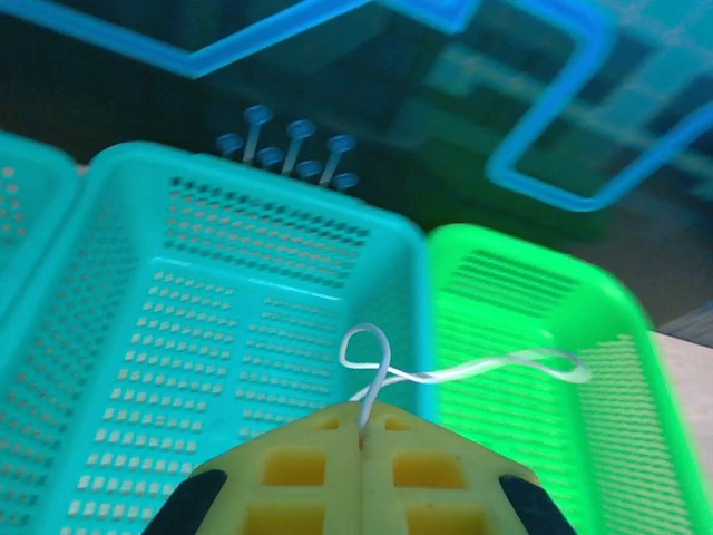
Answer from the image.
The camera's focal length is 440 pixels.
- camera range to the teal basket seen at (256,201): 0.361 meters
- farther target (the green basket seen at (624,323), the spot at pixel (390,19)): the green basket seen at (624,323)
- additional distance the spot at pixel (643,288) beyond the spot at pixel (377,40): 0.222 meters
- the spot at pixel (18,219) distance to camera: 0.319 meters
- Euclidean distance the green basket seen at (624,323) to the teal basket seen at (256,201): 0.392 meters
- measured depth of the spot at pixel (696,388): 0.574 meters
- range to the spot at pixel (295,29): 0.301 meters
